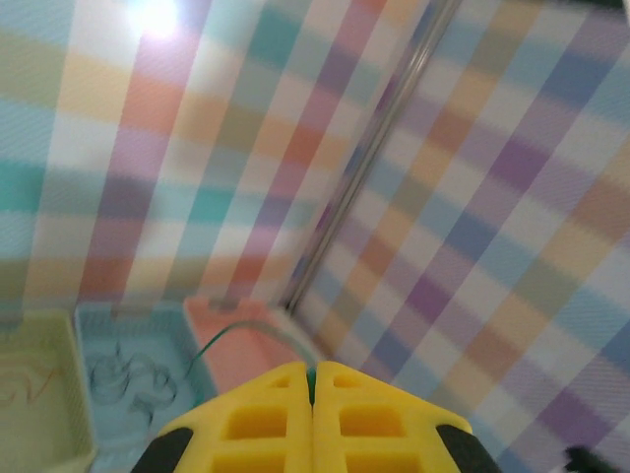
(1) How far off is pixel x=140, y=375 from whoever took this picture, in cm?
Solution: approximately 73.6 cm
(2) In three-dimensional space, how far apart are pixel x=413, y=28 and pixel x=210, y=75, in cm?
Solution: approximately 51.3 cm
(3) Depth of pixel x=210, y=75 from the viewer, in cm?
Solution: approximately 66.3 cm
